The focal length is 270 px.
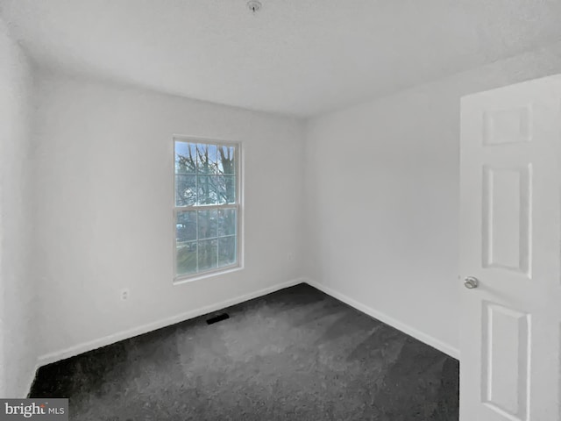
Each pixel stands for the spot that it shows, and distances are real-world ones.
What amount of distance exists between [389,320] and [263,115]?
2.76 m

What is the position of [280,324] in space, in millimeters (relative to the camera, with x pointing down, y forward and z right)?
(1193, 2824, 5)

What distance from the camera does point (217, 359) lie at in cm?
226

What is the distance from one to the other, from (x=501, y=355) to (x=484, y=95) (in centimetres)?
137

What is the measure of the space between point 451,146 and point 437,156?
13 cm

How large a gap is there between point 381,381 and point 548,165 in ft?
5.69

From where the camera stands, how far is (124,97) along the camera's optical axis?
8.02 ft

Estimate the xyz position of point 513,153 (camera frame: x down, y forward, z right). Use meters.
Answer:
(-0.28, 1.34, 1.16)

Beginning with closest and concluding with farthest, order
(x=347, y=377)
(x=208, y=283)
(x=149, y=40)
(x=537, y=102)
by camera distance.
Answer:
(x=537, y=102)
(x=149, y=40)
(x=347, y=377)
(x=208, y=283)

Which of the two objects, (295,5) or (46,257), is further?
(46,257)

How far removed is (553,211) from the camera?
123 centimetres

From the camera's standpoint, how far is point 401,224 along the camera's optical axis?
2660 mm

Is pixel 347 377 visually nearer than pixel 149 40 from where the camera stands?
No

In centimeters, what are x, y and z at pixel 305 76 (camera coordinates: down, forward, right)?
(-111, 222, 21)

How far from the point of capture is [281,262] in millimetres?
3701

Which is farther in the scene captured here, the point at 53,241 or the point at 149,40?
the point at 53,241

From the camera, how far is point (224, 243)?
3.28m

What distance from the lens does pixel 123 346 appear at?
2430mm

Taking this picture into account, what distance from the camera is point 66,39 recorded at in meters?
1.66

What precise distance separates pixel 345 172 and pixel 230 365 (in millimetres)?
2324

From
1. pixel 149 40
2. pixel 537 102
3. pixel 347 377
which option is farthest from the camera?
pixel 347 377

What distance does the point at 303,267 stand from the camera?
12.9 ft

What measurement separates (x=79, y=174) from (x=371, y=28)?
8.05 ft
